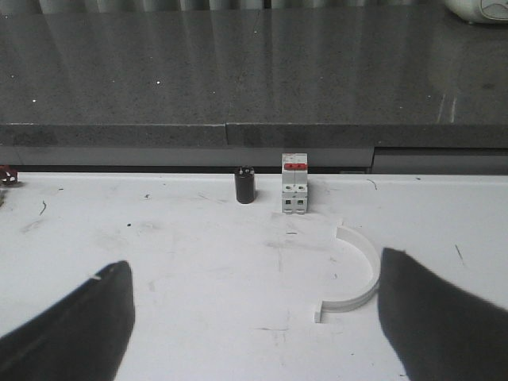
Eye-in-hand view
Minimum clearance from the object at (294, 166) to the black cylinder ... 0.041 m
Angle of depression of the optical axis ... 40 deg
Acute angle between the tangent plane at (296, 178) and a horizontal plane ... 87 deg
